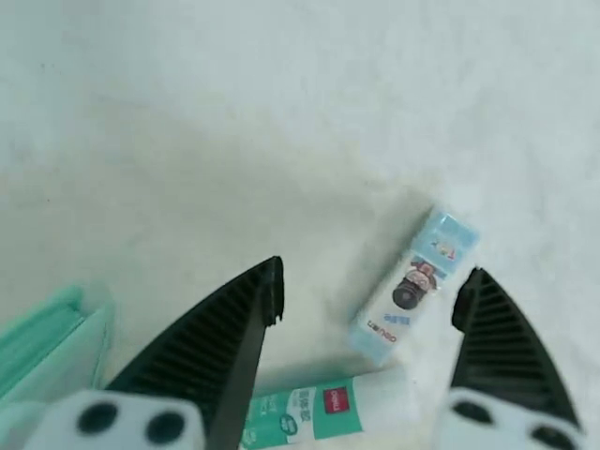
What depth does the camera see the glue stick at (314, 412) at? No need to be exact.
approx. 17 centimeters

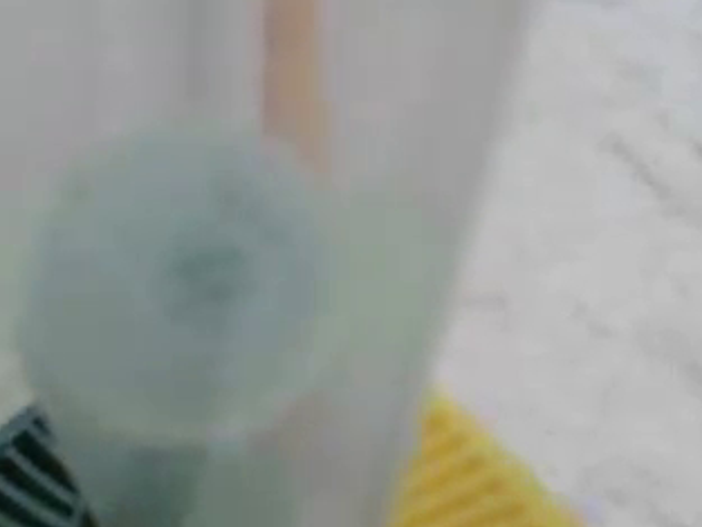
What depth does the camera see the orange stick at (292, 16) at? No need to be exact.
approx. 19 centimeters

